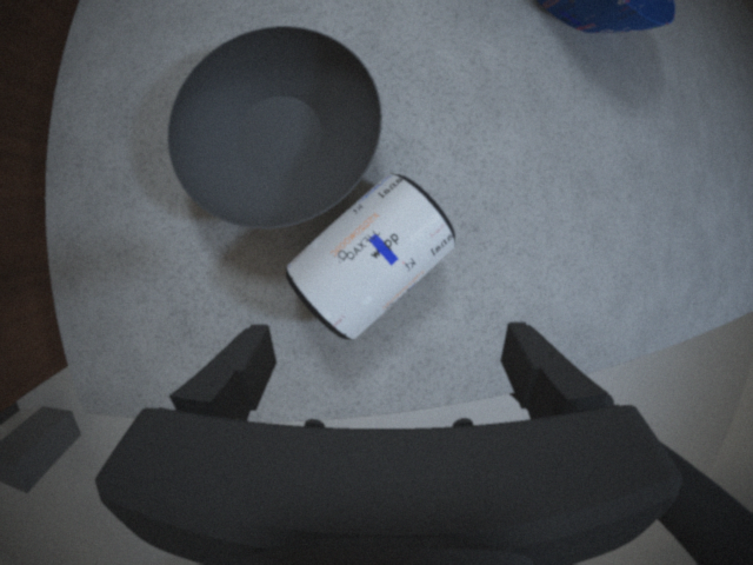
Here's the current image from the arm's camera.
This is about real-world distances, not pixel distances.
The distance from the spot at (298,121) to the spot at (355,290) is 15.5 centimetres.
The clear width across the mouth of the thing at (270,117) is 15.6 centimetres.
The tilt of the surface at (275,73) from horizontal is 38°.
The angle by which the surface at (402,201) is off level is 29°.
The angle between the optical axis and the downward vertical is 13°.
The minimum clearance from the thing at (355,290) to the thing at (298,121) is 1.0 centimetres.
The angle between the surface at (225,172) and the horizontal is 38°.
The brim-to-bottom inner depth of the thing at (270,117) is 4.8 centimetres.
